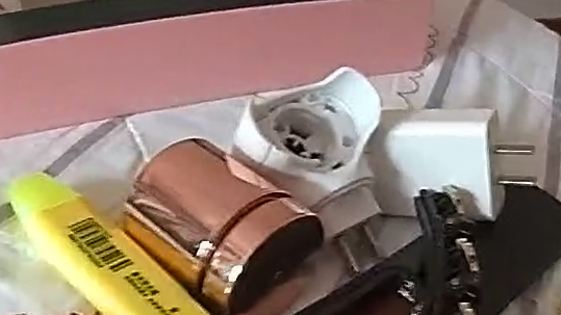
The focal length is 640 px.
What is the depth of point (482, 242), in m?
0.223
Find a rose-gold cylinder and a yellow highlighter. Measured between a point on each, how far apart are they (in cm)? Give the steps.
Rose-gold cylinder: pixel (230, 235), depth ≈ 18.8 cm
Yellow highlighter: pixel (144, 302), depth ≈ 18.5 cm
Gap across the image ≈ 3.2 cm
Depth gap = 18.8 − 18.5 = 0.3 cm
Distance = √(gap across the image² + depth gap²) = √(3.2² + 0.3²) = 3.2 cm
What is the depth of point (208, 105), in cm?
30.6
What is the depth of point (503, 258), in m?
0.216
